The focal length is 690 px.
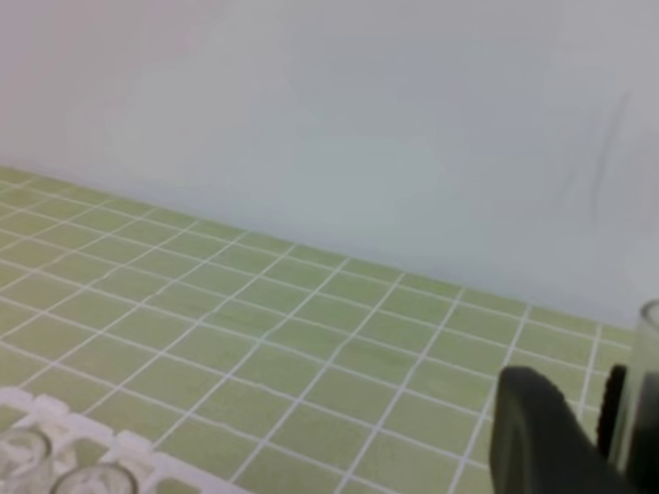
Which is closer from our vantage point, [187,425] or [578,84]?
[187,425]

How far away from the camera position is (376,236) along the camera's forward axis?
566mm

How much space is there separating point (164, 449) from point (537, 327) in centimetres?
27.3

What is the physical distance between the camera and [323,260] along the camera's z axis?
1.869 feet

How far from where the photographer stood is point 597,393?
0.42 meters

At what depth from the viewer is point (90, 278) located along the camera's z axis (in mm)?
512

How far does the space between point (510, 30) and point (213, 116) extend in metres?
0.25

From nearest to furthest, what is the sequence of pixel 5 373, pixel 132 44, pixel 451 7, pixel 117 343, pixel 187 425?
pixel 187 425 < pixel 5 373 < pixel 117 343 < pixel 451 7 < pixel 132 44

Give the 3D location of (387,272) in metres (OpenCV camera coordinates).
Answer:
(0.046, 0.021, 0.555)

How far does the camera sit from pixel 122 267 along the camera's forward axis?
20.92 inches

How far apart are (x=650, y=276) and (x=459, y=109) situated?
174 mm

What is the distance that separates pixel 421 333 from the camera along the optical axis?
47.4cm

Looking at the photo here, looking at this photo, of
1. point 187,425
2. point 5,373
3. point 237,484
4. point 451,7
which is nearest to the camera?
point 237,484

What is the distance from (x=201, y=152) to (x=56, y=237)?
14.1cm

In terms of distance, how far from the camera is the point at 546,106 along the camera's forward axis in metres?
0.48

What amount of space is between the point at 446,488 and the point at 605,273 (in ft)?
0.76

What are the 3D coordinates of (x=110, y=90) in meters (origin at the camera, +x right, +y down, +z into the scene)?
(-0.196, -0.139, 0.626)

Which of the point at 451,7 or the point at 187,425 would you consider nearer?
the point at 187,425

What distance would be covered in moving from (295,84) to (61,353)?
0.875 feet

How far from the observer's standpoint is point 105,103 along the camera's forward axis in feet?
2.08

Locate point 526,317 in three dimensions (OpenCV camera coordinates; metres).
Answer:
(0.142, 0.051, 0.505)

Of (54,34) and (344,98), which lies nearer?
(344,98)

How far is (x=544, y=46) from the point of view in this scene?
0.46 metres
